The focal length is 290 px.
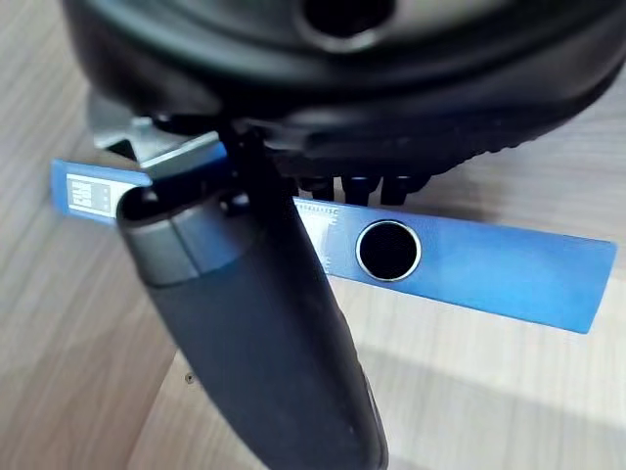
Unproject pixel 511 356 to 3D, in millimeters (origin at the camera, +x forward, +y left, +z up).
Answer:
(240, -154, -96)

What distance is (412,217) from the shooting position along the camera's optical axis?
0.399ft

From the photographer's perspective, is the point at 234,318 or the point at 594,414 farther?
the point at 594,414

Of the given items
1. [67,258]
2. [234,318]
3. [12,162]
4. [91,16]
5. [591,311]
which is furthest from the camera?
[67,258]

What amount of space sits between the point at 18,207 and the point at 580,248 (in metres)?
0.286

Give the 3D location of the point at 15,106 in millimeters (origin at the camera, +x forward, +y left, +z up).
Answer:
(164, 175, 75)

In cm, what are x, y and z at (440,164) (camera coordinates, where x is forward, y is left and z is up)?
(7.8, -3.1, 1.9)

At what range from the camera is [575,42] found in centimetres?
4.1

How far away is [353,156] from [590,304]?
0.107 metres

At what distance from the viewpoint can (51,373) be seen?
221mm

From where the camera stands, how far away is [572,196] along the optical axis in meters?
0.264

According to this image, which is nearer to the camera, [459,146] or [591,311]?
[459,146]

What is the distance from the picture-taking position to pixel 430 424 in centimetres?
24.2

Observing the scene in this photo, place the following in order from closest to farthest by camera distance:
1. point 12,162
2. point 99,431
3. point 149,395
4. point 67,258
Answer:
point 12,162 → point 67,258 → point 99,431 → point 149,395

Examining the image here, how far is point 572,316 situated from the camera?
109 mm

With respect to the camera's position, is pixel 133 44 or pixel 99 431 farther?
pixel 99 431

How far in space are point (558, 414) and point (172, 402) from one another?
36.6 cm

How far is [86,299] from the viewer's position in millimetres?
233

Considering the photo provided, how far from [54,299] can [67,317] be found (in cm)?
2.1

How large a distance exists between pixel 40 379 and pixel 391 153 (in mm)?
295

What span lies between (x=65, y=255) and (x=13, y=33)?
0.137 metres

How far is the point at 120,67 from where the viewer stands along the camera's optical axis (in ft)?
0.136

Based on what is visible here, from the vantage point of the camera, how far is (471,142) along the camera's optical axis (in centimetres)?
6.3
